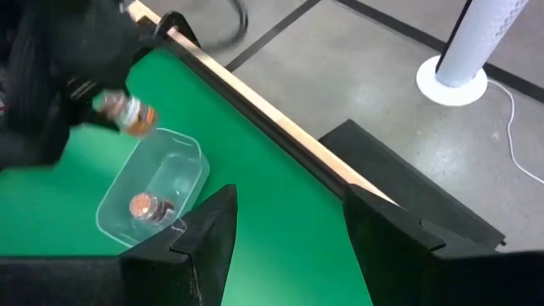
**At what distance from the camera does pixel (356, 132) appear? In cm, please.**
77.3 cm

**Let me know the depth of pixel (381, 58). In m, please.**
1.475 m

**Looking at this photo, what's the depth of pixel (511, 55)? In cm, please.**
132.8 cm

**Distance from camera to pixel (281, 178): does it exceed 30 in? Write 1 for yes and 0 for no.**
0

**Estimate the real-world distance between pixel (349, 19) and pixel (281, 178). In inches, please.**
61.5 in

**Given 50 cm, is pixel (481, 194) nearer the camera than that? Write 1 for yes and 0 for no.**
0

